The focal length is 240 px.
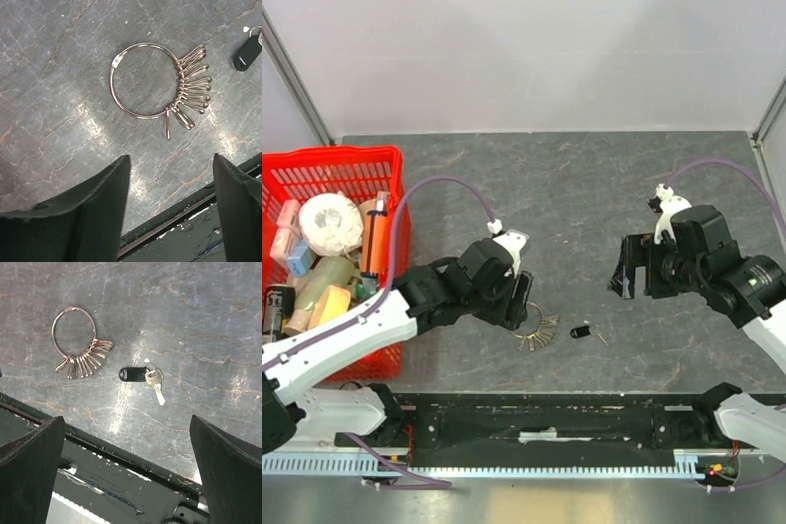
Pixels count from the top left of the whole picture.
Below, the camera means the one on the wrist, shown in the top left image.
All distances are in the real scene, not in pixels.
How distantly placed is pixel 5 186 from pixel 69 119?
4.15 inches

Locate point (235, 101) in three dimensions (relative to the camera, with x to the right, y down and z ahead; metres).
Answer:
(0.127, -0.037, 0.272)

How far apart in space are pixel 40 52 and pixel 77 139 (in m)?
0.098

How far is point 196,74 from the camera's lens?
10.44 inches

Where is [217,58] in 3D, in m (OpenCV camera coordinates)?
(0.100, -0.084, 0.260)

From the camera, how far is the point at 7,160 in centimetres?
28.6

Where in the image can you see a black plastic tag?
[246, 53]

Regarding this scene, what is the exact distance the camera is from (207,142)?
0.284m

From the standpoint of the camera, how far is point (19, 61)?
26.2 cm

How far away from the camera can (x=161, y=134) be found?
0.281 metres

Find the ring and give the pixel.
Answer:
(116, 61)

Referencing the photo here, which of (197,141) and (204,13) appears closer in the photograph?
(204,13)

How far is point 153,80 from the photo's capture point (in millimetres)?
266

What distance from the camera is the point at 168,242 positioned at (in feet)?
1.031

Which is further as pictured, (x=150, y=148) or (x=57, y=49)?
(x=150, y=148)

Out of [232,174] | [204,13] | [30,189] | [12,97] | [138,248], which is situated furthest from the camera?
[138,248]

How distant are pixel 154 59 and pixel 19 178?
0.202 m

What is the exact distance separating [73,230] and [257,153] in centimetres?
28.6

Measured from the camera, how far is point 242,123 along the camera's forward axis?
0.279 m
